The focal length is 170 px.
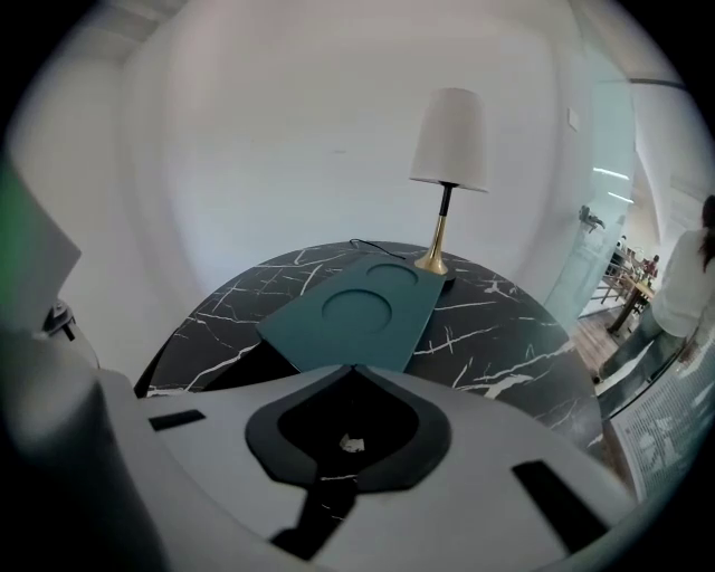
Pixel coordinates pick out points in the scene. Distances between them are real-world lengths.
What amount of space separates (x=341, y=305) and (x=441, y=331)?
170 mm

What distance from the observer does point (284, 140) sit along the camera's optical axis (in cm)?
40.9

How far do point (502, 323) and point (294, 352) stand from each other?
0.350 metres

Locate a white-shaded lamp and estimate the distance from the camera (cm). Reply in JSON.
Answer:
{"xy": [449, 139], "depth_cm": 19.9}

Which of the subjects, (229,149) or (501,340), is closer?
(501,340)

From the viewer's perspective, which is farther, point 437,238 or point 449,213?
point 449,213

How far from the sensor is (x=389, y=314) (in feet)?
0.617

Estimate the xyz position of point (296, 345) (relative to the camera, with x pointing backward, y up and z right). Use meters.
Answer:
(-0.147, -0.058, -0.057)

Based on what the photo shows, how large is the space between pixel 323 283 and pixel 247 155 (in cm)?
57.0

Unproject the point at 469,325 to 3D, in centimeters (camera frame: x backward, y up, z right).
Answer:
(-25.6, -7.2, 19.4)

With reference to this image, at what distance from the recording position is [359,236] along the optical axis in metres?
0.580

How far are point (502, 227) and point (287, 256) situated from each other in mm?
810

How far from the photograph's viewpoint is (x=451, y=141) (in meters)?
0.198

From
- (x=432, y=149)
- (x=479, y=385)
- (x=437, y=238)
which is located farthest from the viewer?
(x=437, y=238)

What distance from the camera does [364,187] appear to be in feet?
1.621

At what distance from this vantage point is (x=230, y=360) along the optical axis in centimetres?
19.2

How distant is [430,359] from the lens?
208 millimetres

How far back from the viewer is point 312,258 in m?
0.467
